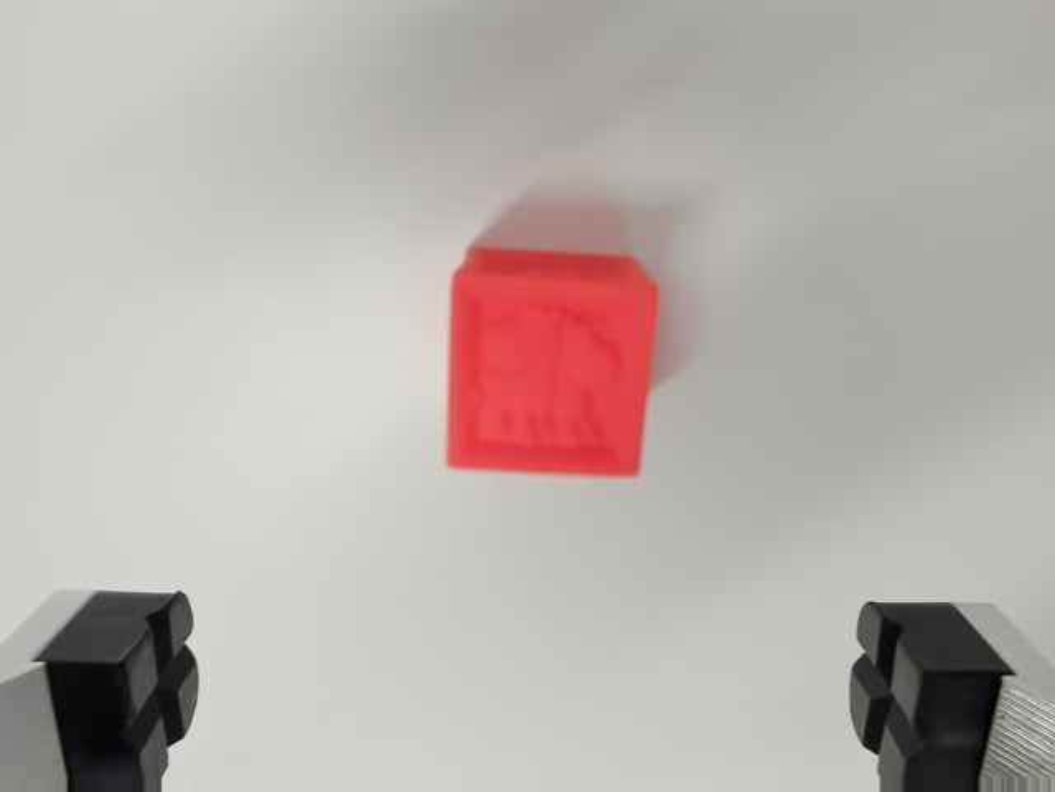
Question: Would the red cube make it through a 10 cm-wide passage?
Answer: yes

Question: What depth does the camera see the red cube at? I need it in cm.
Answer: 22.0 cm

